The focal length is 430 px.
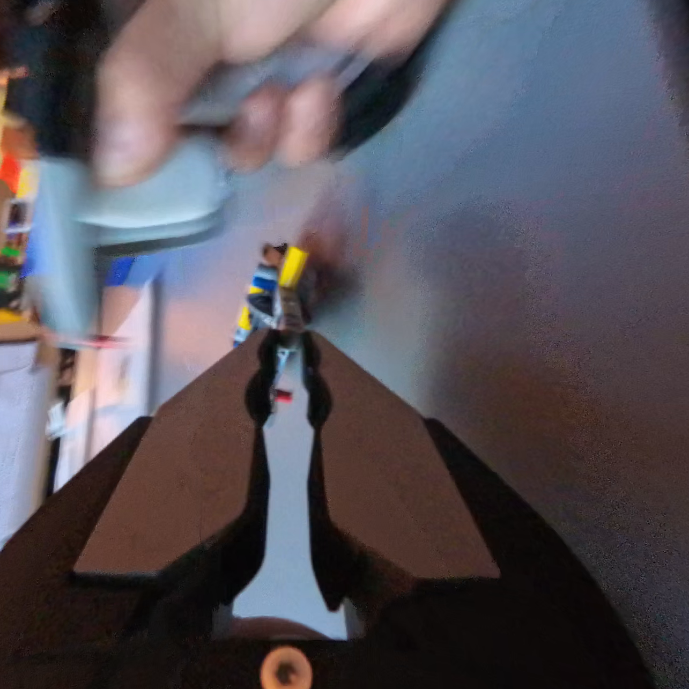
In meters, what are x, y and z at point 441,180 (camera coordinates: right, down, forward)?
(0.030, -0.053, 0.153)

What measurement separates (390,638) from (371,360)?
0.110 metres

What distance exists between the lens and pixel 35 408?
1.488 feet

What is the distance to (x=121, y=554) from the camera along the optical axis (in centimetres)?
6.1

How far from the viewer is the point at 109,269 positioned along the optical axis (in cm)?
48.1

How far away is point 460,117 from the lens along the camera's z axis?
153mm

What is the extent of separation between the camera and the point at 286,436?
0.621 ft

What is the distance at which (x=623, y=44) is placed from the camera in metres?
0.119

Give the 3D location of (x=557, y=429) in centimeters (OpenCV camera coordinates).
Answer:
(4.9, 2.1, 10.9)

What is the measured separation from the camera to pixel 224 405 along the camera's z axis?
0.309 ft

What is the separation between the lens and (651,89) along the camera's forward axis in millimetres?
112

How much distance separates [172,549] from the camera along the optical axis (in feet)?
0.205

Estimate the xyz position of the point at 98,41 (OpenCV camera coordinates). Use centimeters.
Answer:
(-7.2, -8.6, 12.3)
